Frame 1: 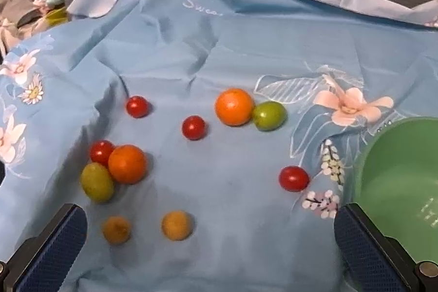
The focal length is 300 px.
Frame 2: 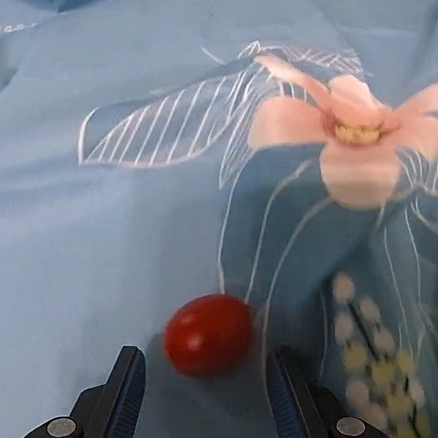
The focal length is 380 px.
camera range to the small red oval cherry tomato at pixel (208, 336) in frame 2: 11.5 cm
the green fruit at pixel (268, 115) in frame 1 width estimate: 4.2 cm
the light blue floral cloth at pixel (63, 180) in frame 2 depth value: 16.5 cm
